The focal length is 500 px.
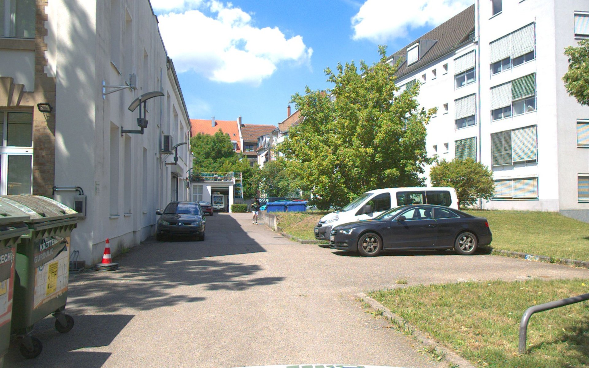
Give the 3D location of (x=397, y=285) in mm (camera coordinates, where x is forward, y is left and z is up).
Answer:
(8458, -1678, -1698)

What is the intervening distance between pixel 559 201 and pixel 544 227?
6.64 m

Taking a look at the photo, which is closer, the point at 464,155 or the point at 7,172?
the point at 7,172

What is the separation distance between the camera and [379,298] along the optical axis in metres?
6.97

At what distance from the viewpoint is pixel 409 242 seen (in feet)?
43.7

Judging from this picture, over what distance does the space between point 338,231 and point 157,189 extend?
10.1m

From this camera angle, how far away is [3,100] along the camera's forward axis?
10.3 metres

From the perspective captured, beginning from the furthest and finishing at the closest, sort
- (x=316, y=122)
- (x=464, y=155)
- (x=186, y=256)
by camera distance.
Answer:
1. (x=464, y=155)
2. (x=316, y=122)
3. (x=186, y=256)

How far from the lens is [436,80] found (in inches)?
1643

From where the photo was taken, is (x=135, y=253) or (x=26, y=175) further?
(x=135, y=253)

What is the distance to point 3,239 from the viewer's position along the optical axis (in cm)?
363

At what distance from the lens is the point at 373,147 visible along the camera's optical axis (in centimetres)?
2543

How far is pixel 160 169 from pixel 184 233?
19.5 feet

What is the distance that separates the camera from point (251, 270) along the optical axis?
10514 mm

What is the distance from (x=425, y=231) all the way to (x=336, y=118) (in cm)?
1762

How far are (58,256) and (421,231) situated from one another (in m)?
10.2

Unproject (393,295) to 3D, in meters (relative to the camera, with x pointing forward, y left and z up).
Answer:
(7.12, -1.36, -1.57)

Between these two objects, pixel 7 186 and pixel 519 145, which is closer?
pixel 7 186

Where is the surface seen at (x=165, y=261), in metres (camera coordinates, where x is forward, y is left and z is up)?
(12.21, 3.30, -1.89)

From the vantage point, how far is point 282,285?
8.58 metres

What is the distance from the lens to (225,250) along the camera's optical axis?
609 inches

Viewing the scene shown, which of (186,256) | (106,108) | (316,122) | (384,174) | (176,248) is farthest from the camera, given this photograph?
(316,122)

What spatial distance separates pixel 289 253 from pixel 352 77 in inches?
674
